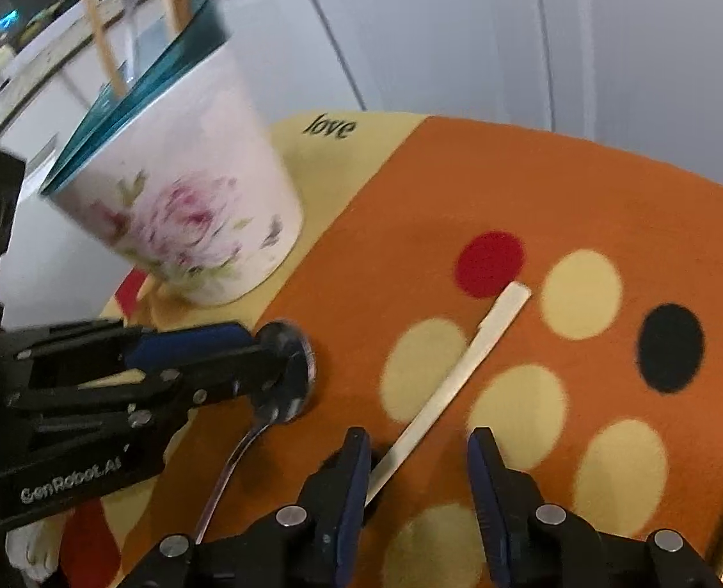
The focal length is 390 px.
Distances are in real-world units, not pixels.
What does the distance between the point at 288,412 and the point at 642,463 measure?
0.13 m

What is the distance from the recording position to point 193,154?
144 mm

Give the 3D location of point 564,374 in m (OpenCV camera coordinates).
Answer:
(0.069, 0.027, 0.121)

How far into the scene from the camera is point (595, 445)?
0.10 meters

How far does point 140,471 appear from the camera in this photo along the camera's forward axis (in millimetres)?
88

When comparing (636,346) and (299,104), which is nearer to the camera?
(636,346)

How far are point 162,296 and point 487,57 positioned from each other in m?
0.60

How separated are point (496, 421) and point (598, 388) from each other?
0.04 m

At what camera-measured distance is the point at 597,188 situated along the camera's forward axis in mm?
160

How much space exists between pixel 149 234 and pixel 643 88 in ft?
1.99

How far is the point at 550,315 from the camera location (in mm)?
135

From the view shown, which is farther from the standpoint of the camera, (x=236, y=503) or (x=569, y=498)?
(x=236, y=503)

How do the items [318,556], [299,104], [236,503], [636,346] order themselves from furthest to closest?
[299,104] → [236,503] → [636,346] → [318,556]

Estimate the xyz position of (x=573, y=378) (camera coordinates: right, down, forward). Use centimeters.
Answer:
(7.2, 2.8, 11.8)

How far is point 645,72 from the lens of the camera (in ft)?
1.24

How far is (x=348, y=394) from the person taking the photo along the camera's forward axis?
0.491 feet

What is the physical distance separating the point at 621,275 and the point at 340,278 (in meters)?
0.12

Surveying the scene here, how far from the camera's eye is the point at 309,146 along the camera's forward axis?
0.28 metres

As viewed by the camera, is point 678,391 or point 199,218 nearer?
point 678,391

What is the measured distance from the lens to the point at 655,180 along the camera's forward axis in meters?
0.15

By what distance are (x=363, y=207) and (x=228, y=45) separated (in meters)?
0.11

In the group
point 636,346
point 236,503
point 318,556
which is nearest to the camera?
point 318,556

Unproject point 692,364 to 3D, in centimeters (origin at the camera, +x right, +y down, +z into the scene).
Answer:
(11.5, 2.1, 10.1)
